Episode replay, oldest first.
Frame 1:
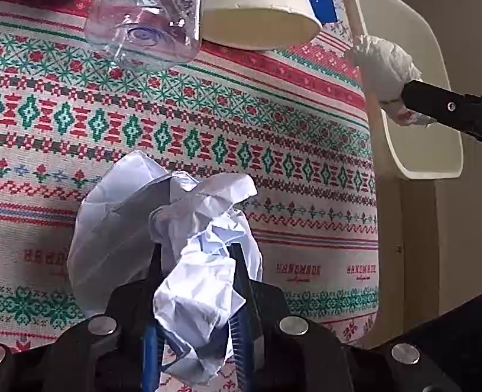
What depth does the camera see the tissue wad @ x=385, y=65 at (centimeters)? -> 20 centimeters
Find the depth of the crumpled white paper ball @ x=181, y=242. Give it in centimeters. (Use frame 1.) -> 9 centimeters
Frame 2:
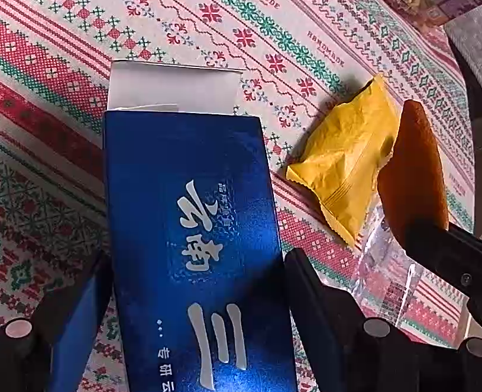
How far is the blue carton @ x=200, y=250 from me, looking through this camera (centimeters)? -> 11 centimeters
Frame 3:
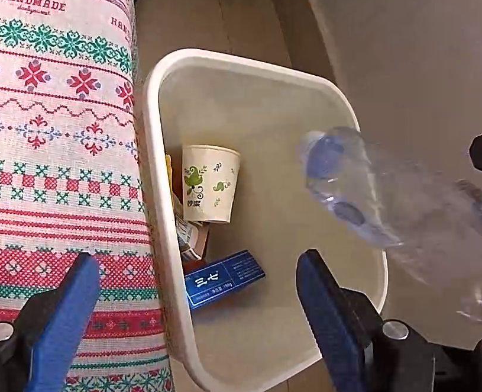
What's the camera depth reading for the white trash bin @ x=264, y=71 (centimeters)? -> 27 centimeters
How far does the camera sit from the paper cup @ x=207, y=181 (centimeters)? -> 39 centimeters
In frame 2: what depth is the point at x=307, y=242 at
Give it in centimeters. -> 24 centimeters
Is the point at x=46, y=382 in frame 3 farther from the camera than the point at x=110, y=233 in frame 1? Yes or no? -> no
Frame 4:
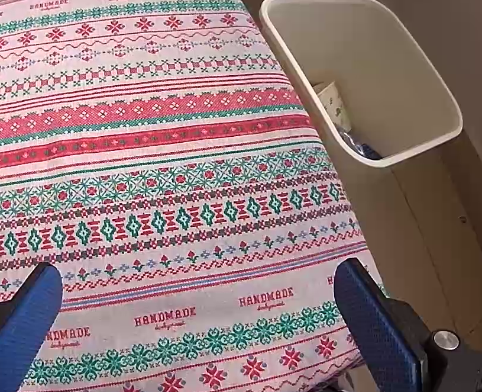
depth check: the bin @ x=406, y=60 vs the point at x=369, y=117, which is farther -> the point at x=369, y=117
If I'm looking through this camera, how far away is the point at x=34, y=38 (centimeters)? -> 28 centimeters
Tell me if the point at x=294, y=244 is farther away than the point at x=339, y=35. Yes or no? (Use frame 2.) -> no
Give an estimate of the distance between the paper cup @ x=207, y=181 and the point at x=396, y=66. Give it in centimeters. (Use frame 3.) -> 42 centimeters
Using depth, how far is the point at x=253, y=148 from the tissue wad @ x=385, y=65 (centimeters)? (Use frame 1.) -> 10 centimeters
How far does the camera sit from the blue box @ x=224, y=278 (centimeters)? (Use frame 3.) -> 40 centimeters
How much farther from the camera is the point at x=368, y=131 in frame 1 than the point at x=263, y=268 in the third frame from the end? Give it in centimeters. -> 18 centimeters
